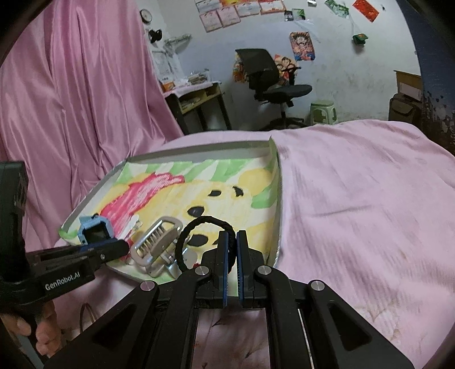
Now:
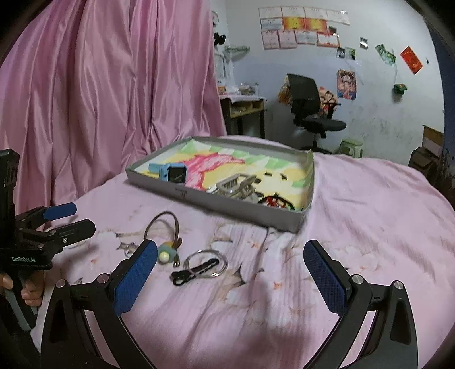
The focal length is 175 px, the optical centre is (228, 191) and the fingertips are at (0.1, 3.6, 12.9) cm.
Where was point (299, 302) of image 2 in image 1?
out of view
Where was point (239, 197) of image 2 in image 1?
[163, 263]
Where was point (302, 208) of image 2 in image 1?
[268, 255]
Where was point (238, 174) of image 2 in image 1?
[161, 219]
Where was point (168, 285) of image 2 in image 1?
out of view
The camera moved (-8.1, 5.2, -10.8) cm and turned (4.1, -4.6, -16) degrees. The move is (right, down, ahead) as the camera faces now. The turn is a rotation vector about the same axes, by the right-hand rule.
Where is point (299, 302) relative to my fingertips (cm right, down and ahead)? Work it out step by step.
In image 1: out of view, so can't triangulate
Depth ~ 12.2 cm
Right of the camera ~ 6.2 cm
Down from the camera ~ 9.7 cm
Offset = (right, down, depth) - fingertips = (6.2, 9.7, 12.2) - (0.1, 3.6, 12.9) = (6.1, 6.1, -0.7) cm
Is that point where the fingertips would close? no
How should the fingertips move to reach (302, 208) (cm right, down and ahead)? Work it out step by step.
In image 1: (268, 255)
Lens distortion: small
With the camera's turn undone = (268, 255) rotated by (-4.1, 4.6, 16) degrees = (262, 282)
Shift in y = 282 - 208 = 74 px
Pixels from centre = 282 - 191 = 91 px
Depth = (focal length * move down - pixels from centre * move ahead) / shift = (175 * 5.2 - 91 * (-10.8)) / 74 = (910 - (-982.8)) / 74 = 1892.8 / 74 = 25.6 cm
Right of the camera ~ 11.5 cm
Down from the camera ~ 2.7 cm
Offset = (right, down, depth) - fingertips = (11.5, 2.7, 25.6) - (0.1, 3.6, 12.9) = (11.4, -0.9, 12.7) cm
Is that point where the fingertips would close? no
